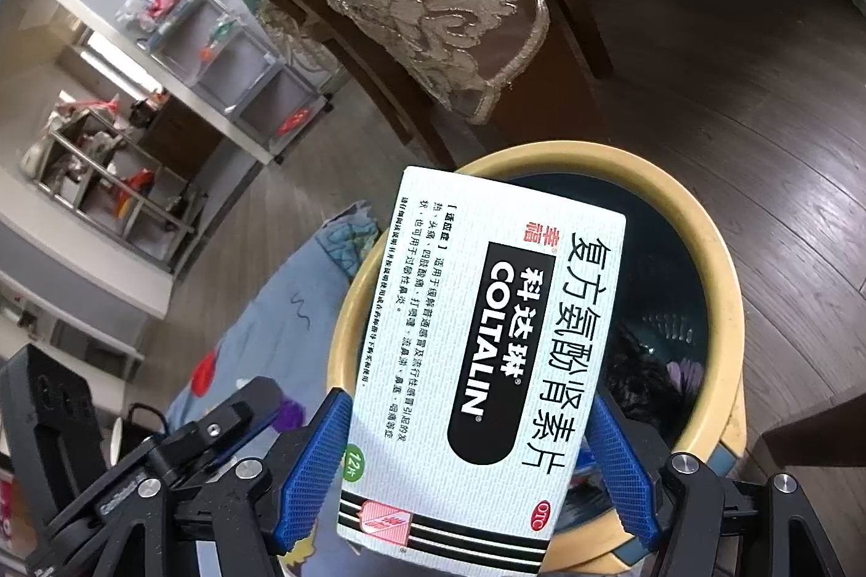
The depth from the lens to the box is 108mm.
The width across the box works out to 70mm.
